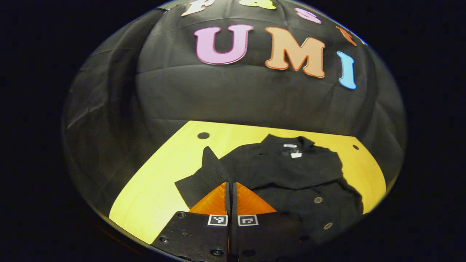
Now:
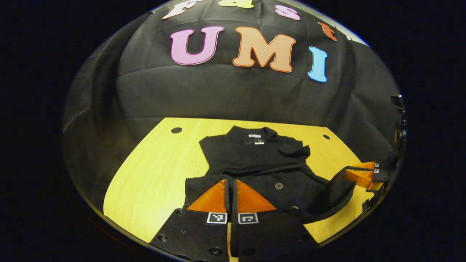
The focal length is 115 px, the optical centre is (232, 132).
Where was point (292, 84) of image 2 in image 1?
[324, 91]
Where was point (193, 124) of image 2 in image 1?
[222, 129]
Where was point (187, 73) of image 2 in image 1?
[215, 73]
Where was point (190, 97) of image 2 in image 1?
[218, 99]
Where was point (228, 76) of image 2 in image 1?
[260, 79]
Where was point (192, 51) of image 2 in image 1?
[220, 49]
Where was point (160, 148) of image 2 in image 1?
[184, 155]
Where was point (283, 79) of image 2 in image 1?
[315, 84]
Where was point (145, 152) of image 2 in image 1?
[166, 159]
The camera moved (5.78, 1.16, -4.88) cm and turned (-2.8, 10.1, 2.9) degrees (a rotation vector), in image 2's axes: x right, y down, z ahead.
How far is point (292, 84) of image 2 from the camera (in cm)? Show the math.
In image 1: (324, 91)
Lens distortion: too large to triangulate
Estimated depth ~ 57.8 cm
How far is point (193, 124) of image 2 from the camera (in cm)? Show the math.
In image 1: (222, 129)
Lens distortion: small
Corrected for the turn = (222, 129) rotated by (2.8, -10.1, -2.9) degrees = (201, 124)
Parallax in x = 201 - 193 = 8 px, too small to triangulate
Estimated depth ~ 55.5 cm
